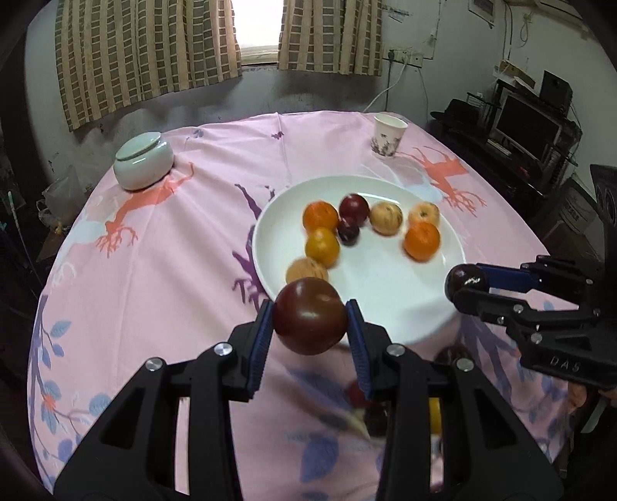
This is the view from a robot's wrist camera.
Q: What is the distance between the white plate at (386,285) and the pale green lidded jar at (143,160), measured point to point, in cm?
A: 45.3
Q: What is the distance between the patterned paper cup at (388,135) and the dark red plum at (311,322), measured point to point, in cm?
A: 42.1
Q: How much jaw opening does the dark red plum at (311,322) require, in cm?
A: 3.5
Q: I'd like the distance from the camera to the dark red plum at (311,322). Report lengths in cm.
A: 10.1
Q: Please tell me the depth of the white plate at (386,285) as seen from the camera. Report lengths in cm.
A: 25.1
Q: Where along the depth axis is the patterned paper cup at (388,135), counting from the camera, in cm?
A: 40.7
